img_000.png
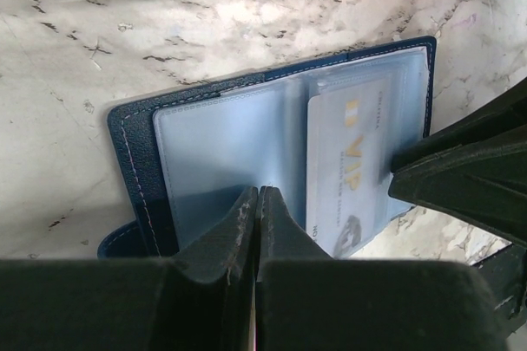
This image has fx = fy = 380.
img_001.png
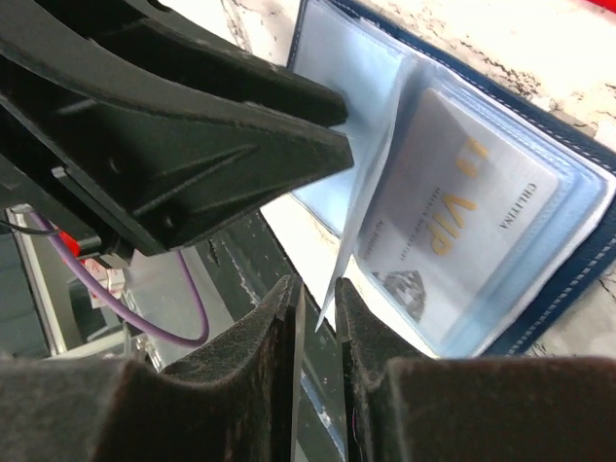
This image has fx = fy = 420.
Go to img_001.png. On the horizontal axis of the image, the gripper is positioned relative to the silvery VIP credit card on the left.
